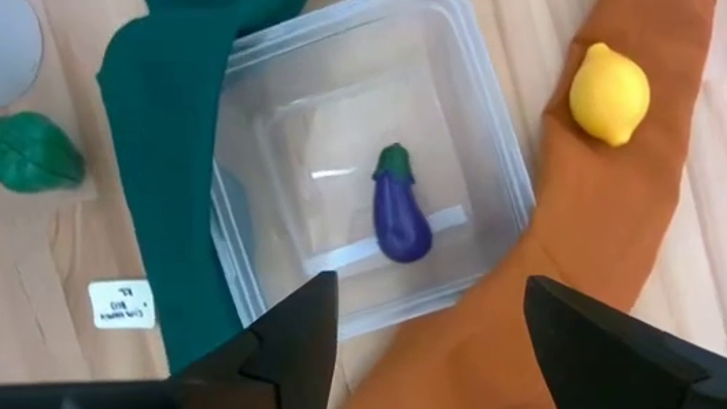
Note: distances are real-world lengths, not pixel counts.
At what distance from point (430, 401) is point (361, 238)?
11.3 cm

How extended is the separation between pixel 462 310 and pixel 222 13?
0.20m

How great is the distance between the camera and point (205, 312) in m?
0.27

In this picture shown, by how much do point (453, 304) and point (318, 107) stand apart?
16.1cm

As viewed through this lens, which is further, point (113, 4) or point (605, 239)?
point (113, 4)

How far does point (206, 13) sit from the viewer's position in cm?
25.4

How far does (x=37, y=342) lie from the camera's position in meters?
0.34

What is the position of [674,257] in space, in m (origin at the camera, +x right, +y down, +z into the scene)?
(0.209, 0.035, 0.285)

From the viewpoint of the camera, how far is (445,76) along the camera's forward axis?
0.975 feet

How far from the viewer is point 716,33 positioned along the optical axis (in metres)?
0.28

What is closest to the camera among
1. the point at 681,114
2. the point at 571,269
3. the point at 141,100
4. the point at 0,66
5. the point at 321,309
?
the point at 321,309

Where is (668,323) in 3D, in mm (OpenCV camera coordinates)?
(207, 80, 286)

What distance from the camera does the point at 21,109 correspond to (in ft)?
1.10

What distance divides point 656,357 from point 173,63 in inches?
9.60

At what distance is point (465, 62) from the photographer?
243mm

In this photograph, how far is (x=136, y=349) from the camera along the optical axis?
0.33m

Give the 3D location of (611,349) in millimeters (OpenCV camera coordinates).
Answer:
(42, 24, 72)

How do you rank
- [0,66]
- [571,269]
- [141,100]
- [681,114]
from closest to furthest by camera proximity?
[571,269], [141,100], [681,114], [0,66]

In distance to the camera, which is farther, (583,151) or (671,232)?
(671,232)

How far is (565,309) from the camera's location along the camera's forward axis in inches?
3.37

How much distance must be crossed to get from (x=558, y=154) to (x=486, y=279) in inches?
3.51

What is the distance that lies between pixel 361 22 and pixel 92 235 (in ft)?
0.80

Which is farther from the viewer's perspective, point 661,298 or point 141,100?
point 661,298
